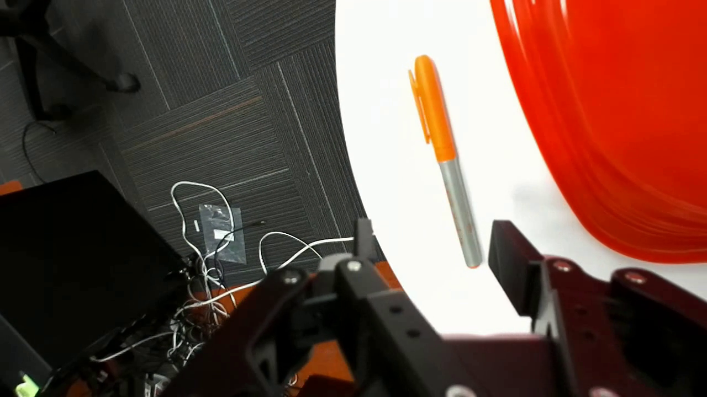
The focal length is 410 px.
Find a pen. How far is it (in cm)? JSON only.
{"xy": [447, 156], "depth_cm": 25.7}
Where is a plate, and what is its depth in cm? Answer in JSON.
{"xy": [652, 110], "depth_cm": 20.5}
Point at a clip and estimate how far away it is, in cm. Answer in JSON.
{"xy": [420, 108], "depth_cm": 25.6}
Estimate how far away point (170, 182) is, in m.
1.328
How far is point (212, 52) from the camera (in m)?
1.110
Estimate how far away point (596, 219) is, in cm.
23.5
